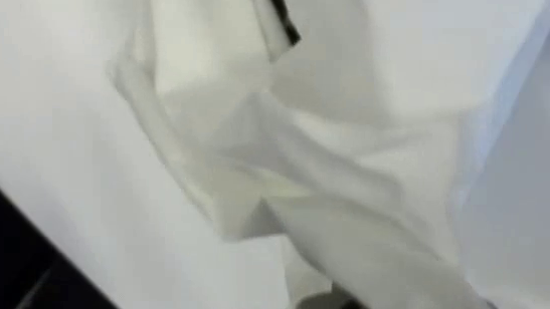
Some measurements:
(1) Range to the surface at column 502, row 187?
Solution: 221 mm
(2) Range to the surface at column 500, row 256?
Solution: 230 mm
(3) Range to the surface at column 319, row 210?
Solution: 138 mm
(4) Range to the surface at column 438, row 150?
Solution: 134 mm
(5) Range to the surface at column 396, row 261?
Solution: 128 mm
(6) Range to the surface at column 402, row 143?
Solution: 134 mm
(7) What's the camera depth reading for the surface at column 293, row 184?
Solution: 145 mm
